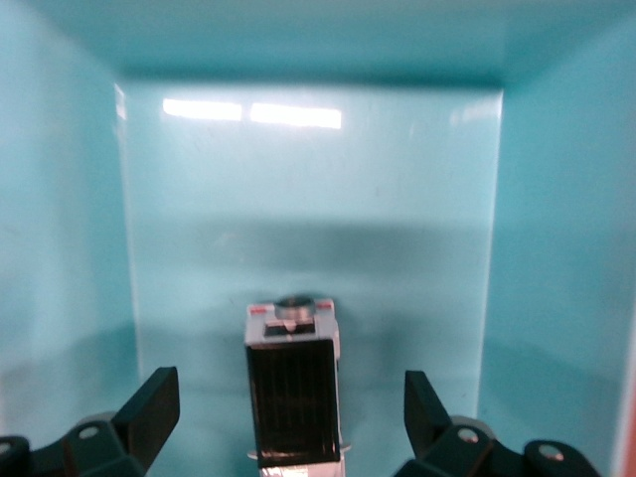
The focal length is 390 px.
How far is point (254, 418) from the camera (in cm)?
18.9
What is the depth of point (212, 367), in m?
0.24
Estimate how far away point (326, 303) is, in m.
0.23
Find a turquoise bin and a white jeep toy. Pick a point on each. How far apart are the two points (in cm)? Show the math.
Turquoise bin: at (60, 199), depth ≈ 16.8 cm
White jeep toy: at (294, 393), depth ≈ 18.7 cm
Gap in the image plane ≈ 13.8 cm
Depth gap = 18.7 - 16.8 = 1.9 cm
Distance = √(gap in the image plane² + depth gap²) = √(13.8² + 1.9²) = 13.9 cm
